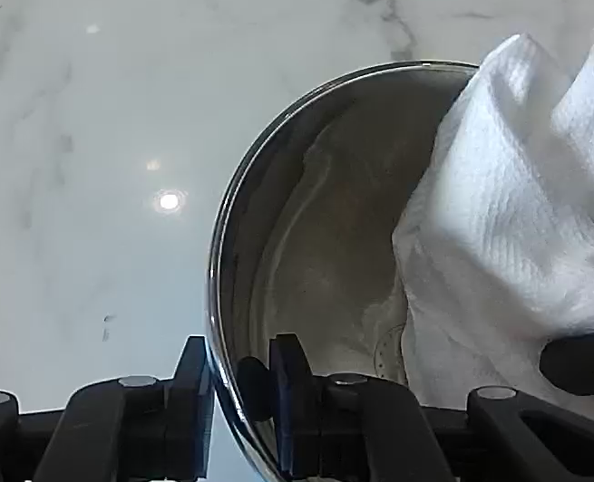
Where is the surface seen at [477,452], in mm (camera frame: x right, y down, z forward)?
(26, 31, 92)

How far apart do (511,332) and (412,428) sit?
85mm

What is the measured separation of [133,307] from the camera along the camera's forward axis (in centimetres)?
23.0

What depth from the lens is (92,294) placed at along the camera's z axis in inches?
9.17

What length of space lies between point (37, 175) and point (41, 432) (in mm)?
191

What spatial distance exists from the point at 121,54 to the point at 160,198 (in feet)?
0.277

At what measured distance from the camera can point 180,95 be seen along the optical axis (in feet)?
0.916

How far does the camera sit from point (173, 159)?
0.263 meters

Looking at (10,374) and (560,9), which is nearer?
(10,374)

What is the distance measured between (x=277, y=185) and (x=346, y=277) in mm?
37

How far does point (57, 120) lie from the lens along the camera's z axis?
10.79 inches

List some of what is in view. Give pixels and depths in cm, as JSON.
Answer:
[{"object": "shiny steel bowl", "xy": [306, 241], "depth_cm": 17.2}, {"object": "cloth", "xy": [515, 223], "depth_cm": 15.8}, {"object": "marble table", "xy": [53, 60], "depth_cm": 29.3}]

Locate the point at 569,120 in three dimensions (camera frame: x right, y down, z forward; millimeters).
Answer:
(70, -29, 160)

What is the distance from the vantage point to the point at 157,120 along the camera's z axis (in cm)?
27.3

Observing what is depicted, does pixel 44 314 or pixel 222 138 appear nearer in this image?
pixel 44 314

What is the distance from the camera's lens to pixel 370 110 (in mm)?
170

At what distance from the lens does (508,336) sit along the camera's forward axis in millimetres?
169

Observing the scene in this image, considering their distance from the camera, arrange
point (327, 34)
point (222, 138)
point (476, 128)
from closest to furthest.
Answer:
1. point (476, 128)
2. point (222, 138)
3. point (327, 34)
